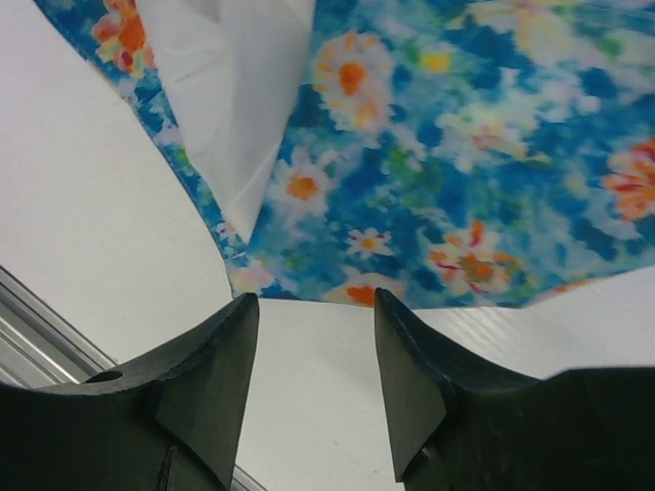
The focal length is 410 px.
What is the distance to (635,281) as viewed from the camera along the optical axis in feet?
0.57

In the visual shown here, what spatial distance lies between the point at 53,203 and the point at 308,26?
0.20 m

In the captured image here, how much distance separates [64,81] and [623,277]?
30.1cm

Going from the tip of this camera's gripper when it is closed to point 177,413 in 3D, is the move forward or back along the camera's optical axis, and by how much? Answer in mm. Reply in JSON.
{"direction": "back", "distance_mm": 79}

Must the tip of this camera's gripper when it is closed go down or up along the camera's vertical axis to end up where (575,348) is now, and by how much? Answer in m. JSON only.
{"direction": "down", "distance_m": 0.029}

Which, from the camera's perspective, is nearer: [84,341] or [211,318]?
[211,318]

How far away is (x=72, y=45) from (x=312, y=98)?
0.14 meters

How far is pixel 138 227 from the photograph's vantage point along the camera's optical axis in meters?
0.24

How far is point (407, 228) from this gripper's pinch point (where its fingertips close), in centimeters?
5.7

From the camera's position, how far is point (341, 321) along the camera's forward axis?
8.82 inches

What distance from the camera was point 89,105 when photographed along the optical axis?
0.22 m

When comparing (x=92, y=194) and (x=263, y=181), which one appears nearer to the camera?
(x=263, y=181)

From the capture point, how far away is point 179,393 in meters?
0.07

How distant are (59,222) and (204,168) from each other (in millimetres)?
138

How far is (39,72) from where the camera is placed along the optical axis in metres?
0.23

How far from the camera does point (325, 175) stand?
0.575 feet

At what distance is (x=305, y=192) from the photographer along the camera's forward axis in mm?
179

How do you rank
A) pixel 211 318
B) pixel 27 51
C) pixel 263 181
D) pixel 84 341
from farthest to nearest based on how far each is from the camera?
pixel 84 341 → pixel 27 51 → pixel 263 181 → pixel 211 318

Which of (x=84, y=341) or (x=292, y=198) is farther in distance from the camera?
(x=84, y=341)

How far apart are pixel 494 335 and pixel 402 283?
5.7cm

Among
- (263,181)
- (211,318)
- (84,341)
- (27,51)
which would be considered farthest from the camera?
(84,341)

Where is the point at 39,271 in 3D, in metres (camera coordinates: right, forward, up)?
(-0.203, 0.279, -0.016)

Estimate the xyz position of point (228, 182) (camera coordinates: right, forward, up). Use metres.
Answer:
(-0.045, 0.182, 0.030)

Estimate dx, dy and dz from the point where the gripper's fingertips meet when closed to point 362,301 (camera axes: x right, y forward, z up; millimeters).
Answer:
(21, 45, -6)

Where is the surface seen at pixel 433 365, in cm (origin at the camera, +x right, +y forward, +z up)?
(2.0, 8.0, -2.3)

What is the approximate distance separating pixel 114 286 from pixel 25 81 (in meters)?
0.13

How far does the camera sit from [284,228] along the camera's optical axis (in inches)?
7.39
